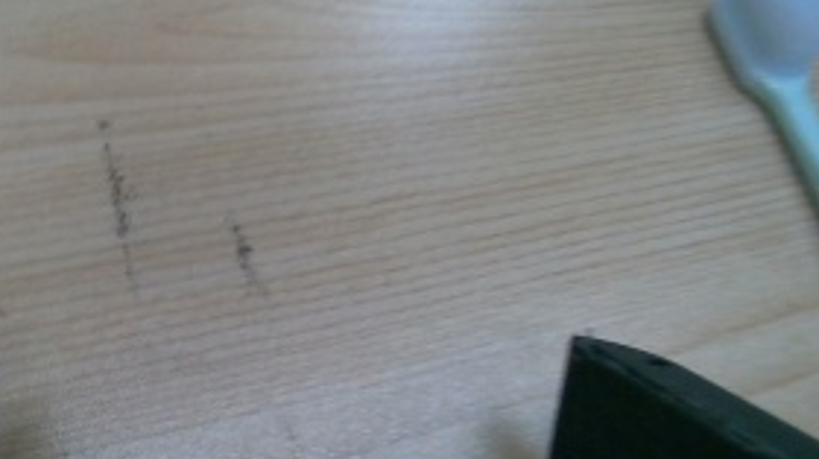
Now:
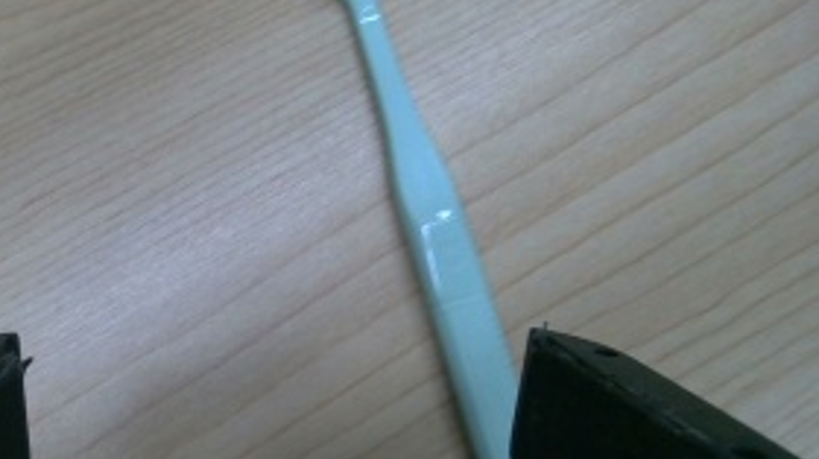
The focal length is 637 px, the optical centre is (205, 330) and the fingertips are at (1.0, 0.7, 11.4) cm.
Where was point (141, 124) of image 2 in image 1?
[525, 158]
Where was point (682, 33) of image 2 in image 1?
out of view
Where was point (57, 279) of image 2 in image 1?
[407, 286]
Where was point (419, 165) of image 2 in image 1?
out of view
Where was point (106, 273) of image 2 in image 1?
[477, 294]
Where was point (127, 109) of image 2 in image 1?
[509, 141]
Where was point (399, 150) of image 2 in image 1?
out of view
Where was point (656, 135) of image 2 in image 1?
out of view
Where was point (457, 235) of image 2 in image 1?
out of view
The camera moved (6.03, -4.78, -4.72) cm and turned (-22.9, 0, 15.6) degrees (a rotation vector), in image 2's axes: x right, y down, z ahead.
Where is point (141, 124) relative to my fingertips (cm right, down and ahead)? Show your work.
In image 1: (525, 158)
Lens distortion: small
Without the rotation = (525, 158) rotated by (22.9, 0, -15.6) degrees = (495, -278)
Parallax in y = -278 - 124 = -402 px
Pixels from centre = -278 - 330 = -608 px
Depth = (focal length * move down - pixels from centre * move ahead) / parallax = (637 * (-4.78) - (-608) * (-4.72)) / (-402) = (-3044.86 - 2869.76) / (-402) = -5914.62 / (-402) = 14.7 cm
Right of the camera = (x - centre x) * depth / focal length = (141 - 205) * 14.7 / 637 = -1.5 cm
Down from the camera = (y - centre y) * depth / focal length = (124 - 330) * 14.7 / 637 = -4.8 cm
From the fingertips = (right, down, depth) - fingertips = (-1.5, -4.8, 14.7) - (1.0, 0.7, 11.4) = (-2.5, -5.5, 3.3) cm
Between the fingers? no
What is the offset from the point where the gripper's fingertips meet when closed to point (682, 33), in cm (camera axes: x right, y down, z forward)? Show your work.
In image 1: out of view, so can't triangulate
Depth ~ 13.8 cm
Right of the camera ~ 10.5 cm
Down from the camera ~ -6.5 cm
From the fingertips = (right, down, depth) - fingertips = (10.5, -6.5, 13.8) - (1.0, 0.7, 11.4) = (9.5, -7.2, 2.4) cm
Between the fingers? no
